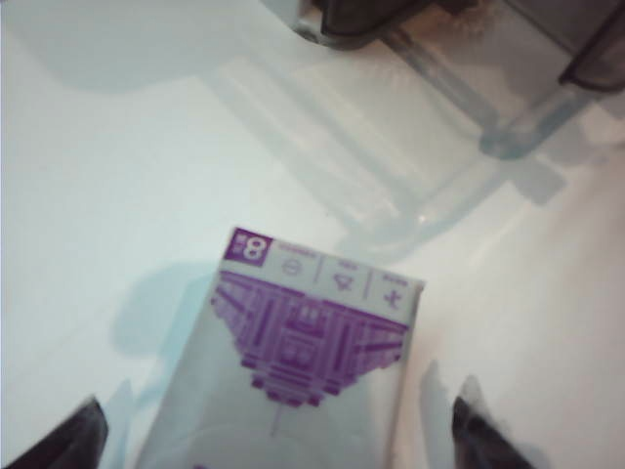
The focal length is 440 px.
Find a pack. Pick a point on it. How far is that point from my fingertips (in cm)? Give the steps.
Where the fingertips would meet: at (277, 413), depth ≈ 9.5 cm
Pack: at (293, 370), depth ≈ 10.2 cm
Forward = object depth - fingertip depth = 10.2 - 9.5 = 0.7 cm
Right of the fingertips ≈ 0.3 cm
Down from the fingertips ≈ -0.7 cm
Distance = √(forward² + right² + down²) = √(0.7² + 0.3² + (-0.7)²) = 1.0 cm
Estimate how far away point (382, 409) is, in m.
0.100
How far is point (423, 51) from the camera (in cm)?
19.9
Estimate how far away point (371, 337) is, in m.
0.107
